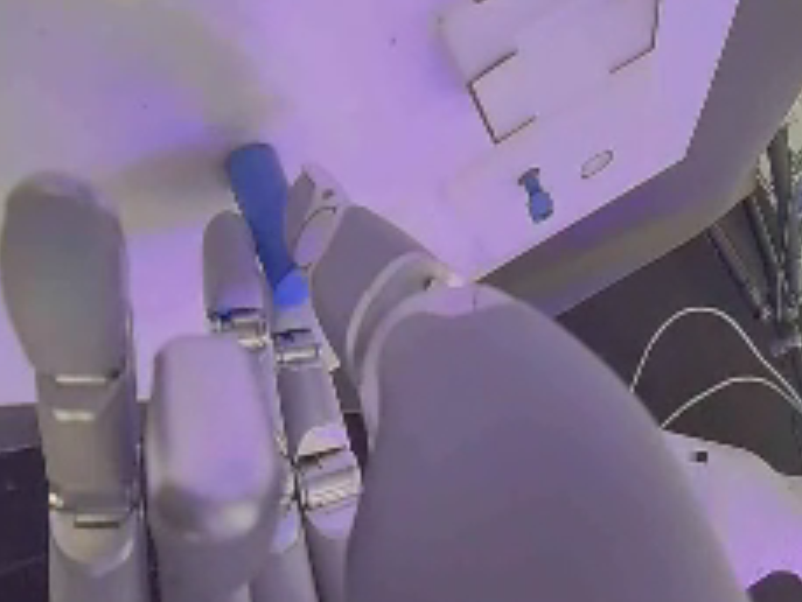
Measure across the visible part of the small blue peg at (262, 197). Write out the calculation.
Actual size ≈ 3.8 cm
Opposite edges: (245, 145), (290, 278)
Apparent size = √((290 - 245)² + (278 - 145)²) = 140 px
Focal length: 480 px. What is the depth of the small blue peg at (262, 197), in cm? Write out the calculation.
Depth = focal length × actual size / apparent size = 480 × 3.8 / 140 = 13.0 cm
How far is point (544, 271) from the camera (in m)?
0.443
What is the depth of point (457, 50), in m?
0.130
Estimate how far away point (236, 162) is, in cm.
13.2
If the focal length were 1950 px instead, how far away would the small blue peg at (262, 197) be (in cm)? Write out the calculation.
Depth = focal length × actual size / apparent size = 1950 × 3.8 / 140 = 52.9 cm
